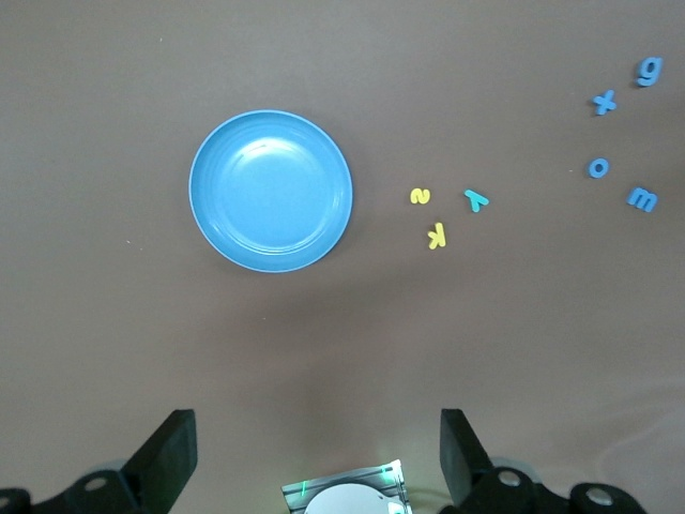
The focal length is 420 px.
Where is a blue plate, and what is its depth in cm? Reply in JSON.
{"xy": [270, 176], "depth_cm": 51.7}
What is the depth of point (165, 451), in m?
0.124
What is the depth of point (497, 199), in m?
0.552
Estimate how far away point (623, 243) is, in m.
0.582
